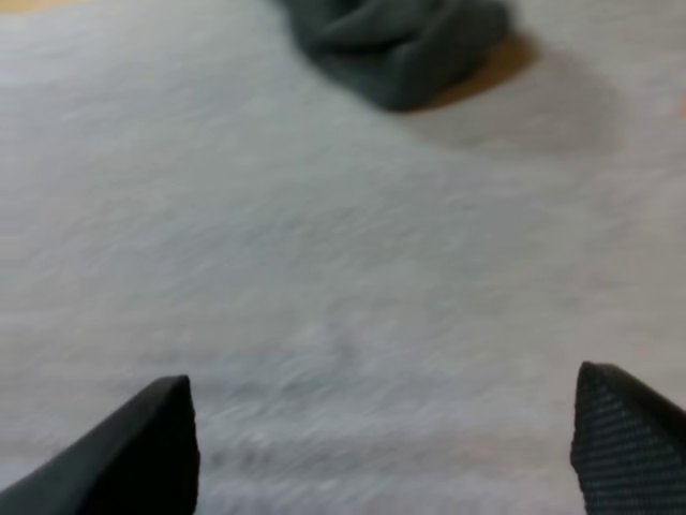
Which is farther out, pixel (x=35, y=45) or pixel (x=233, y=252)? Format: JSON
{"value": "pixel (x=35, y=45)"}

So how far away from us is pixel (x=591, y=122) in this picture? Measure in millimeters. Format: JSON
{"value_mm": 408}

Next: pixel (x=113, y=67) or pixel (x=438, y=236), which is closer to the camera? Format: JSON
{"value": "pixel (x=438, y=236)"}

